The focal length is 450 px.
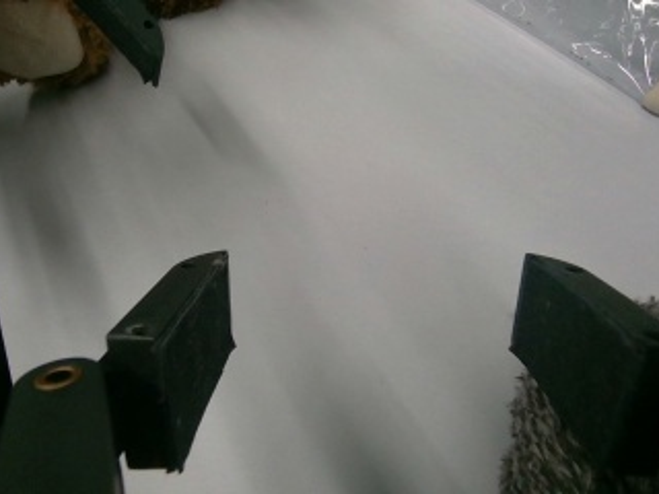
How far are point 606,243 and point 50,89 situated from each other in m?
0.31

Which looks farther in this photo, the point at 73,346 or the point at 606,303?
the point at 73,346

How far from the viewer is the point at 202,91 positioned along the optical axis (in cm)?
24.9

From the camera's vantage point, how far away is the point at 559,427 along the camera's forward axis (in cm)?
10.1

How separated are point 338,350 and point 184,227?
0.09 metres

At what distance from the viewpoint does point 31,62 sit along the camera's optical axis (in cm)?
23.3

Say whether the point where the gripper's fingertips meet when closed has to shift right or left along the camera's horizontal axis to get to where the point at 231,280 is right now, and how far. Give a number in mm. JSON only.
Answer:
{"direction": "left", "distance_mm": 48}

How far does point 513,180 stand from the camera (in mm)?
188

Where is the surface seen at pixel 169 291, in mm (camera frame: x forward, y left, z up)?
(81, 29, -8)

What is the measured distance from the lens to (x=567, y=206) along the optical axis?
0.18m

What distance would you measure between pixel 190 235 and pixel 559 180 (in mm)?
158

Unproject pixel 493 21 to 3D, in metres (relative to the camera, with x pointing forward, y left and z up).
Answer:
(0.247, -0.091, 0.125)

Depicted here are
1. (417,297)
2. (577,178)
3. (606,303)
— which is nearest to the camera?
(606,303)

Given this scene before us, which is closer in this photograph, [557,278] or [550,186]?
[557,278]

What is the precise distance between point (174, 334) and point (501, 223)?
0.14 meters

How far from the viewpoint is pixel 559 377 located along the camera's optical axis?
0.08 meters

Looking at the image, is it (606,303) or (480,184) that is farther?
(480,184)

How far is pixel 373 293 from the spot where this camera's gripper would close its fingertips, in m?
0.06

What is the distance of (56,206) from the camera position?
0.701 feet

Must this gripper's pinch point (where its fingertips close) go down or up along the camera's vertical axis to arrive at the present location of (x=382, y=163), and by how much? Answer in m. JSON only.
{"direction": "up", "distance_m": 0.044}

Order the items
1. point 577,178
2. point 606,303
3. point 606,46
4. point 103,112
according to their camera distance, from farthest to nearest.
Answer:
point 103,112 → point 606,46 → point 577,178 → point 606,303

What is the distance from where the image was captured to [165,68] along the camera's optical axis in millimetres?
266

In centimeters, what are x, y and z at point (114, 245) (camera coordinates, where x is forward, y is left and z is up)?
(19.6, 9.4, 0.0)

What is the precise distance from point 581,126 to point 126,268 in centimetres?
20.8

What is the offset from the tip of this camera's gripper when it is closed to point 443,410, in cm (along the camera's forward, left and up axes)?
(3.0, -2.8, -4.6)

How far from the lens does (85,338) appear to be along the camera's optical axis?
0.561 feet
